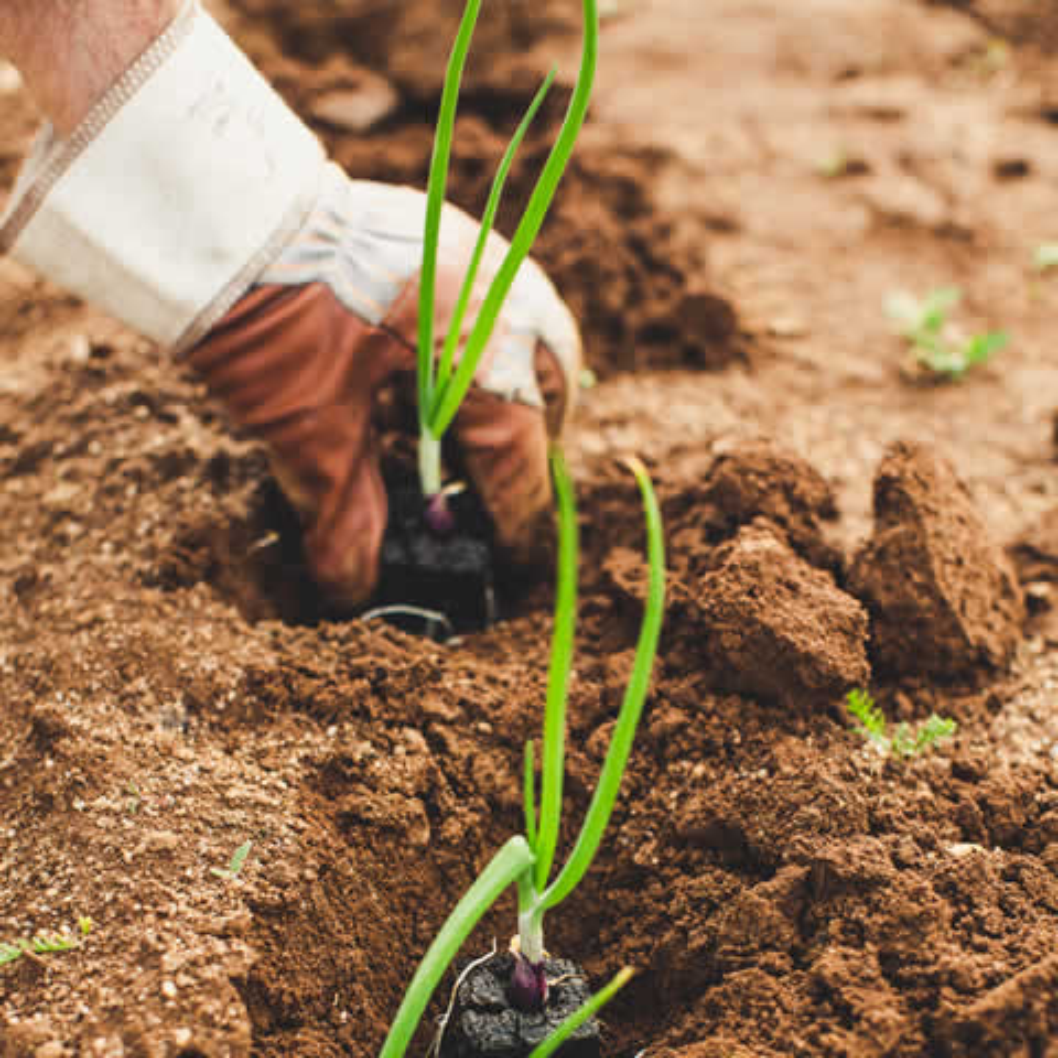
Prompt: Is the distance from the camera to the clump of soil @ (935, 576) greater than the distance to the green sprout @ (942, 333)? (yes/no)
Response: No

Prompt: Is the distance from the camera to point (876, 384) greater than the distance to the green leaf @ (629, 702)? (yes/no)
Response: Yes

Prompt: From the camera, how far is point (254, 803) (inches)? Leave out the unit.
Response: 25.0

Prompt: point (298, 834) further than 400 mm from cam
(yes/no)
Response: Yes

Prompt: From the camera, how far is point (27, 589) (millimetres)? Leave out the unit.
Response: 726

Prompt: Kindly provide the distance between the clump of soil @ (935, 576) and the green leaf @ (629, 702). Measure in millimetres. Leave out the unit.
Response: 198

